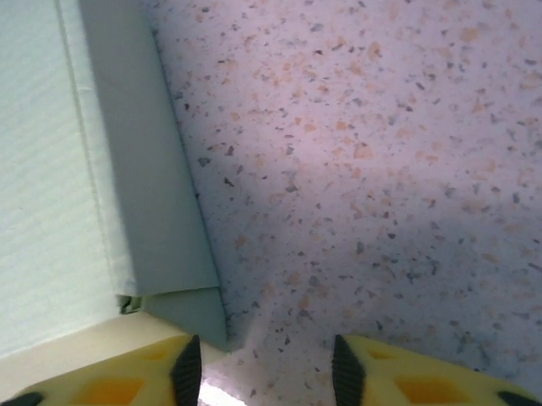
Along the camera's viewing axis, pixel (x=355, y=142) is 10.7 cm out.
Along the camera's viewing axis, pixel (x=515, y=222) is 9.1 cm out.
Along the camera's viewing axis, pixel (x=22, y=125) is 9.5 cm out.
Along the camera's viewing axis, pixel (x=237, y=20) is 12.6 cm out.
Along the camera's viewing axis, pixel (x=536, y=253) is 8.9 cm out.
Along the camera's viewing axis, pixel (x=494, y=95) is 9.7 cm out.
